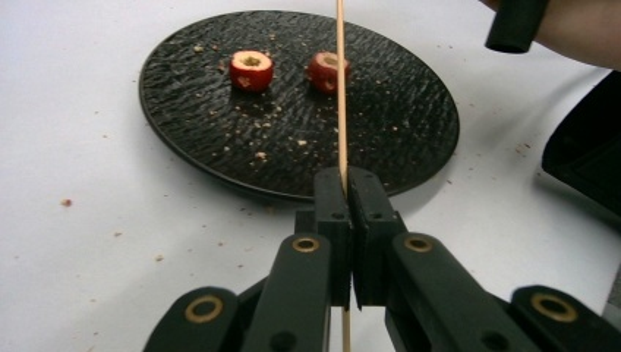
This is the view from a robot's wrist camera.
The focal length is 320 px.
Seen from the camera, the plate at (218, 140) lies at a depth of 17.5 centimeters.
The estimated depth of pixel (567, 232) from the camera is 18.9 centimeters.
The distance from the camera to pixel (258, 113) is 20.3 centimeters.
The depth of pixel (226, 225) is 15.8 centimeters.
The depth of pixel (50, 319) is 12.0 centimeters.
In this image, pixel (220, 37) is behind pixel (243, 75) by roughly 3.9 centimeters.
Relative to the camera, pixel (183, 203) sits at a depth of 16.2 centimeters.
